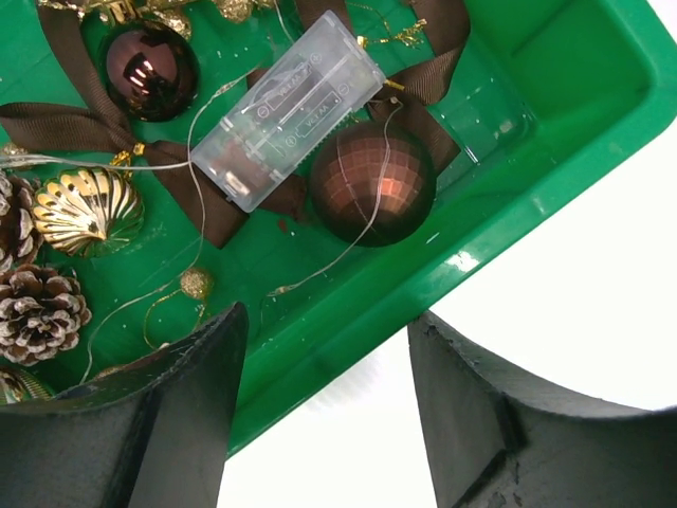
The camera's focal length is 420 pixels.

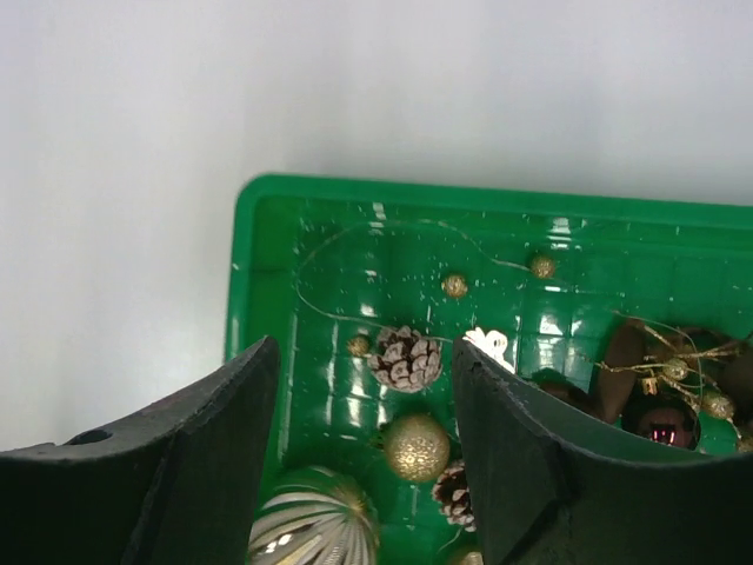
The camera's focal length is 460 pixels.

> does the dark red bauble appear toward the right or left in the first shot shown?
left
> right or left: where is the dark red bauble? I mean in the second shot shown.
right
